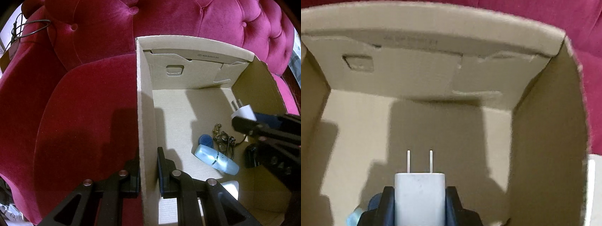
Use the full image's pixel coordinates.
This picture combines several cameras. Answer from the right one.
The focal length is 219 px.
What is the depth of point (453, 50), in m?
0.149
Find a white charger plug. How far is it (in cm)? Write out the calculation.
Position in the image: (421, 203)
Edge pixels: (394, 188), (444, 188)
Apparent span = 444 - 394 = 50 px
Physical span ≈ 2.7 cm
Distance from the camera = focal length × physical span / apparent span = 219 × 2.7 / 50 = 11.8 cm
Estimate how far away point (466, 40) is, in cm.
13.6
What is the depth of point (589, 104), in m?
0.213
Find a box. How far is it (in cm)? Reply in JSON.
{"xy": [424, 22], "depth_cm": 12.9}
